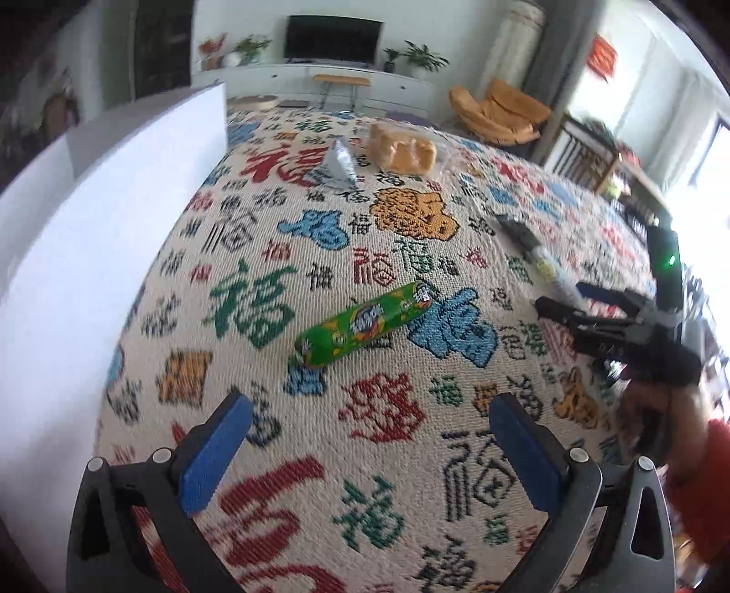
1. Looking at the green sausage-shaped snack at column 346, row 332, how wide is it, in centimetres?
2.2
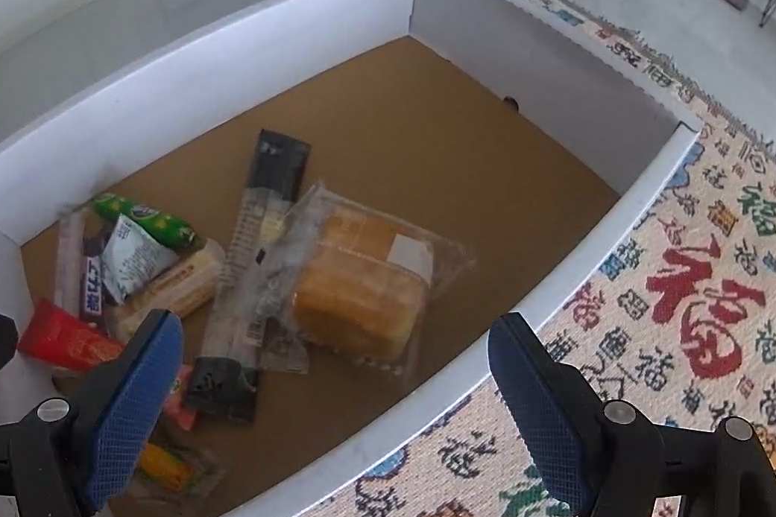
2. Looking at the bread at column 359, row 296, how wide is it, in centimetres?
6.8
